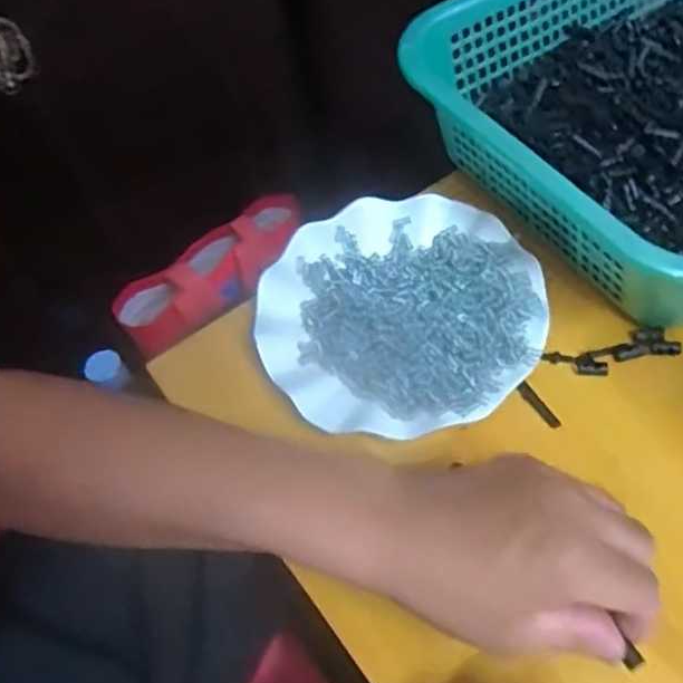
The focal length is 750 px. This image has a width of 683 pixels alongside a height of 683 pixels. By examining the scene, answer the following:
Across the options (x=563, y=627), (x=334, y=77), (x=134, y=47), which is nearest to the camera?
(x=563, y=627)

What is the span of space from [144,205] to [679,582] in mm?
767

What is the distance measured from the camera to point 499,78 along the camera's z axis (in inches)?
22.72

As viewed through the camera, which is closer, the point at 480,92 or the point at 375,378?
the point at 375,378

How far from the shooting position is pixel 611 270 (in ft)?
1.48

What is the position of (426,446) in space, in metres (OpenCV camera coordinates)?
(0.049, 0.060, 0.430)

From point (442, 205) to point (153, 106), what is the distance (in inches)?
18.13

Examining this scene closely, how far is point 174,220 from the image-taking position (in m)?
0.98

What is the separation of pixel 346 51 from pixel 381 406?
0.59 meters

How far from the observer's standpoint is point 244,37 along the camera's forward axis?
0.82 metres

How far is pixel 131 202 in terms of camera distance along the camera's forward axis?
0.94 m

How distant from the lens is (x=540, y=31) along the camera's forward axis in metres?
0.57

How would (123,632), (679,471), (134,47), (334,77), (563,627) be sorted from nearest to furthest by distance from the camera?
(563,627)
(679,471)
(123,632)
(134,47)
(334,77)

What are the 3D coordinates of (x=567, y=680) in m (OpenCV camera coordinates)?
(0.113, 0.168, 0.371)

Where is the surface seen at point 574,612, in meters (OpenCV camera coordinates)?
(0.101, 0.117, 0.321)

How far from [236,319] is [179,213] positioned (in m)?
0.51

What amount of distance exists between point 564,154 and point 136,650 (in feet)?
1.39

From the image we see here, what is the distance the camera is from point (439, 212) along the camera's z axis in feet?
1.72

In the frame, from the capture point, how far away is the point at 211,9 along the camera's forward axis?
0.77 meters

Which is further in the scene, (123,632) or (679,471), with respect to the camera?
(123,632)

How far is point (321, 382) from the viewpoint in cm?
46.3

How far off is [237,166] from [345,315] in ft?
1.78
